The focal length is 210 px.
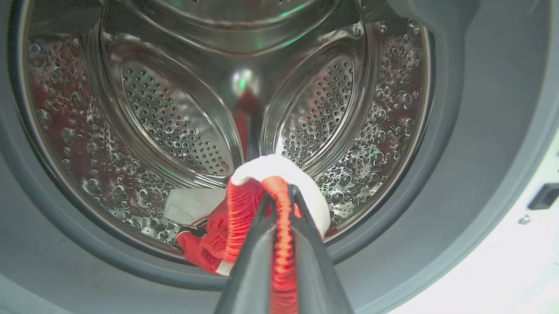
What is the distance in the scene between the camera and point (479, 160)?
0.390ft

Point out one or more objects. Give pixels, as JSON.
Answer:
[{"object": "steel drum", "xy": [175, 109]}, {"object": "grey rubber ring", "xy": [459, 130]}]

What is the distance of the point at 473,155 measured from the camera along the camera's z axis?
12.1 cm
